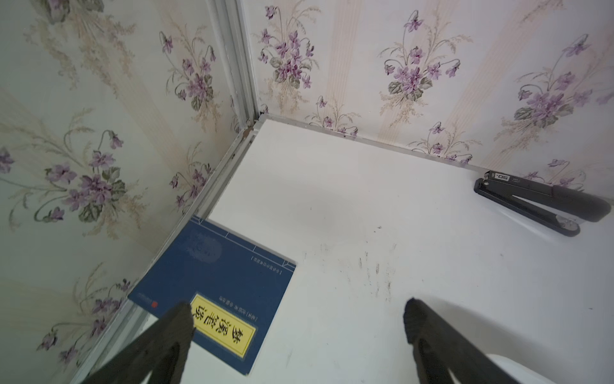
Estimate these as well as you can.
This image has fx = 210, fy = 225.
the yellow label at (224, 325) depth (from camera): 27 centimeters
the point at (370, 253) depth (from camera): 33 centimeters
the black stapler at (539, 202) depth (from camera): 34 centimeters
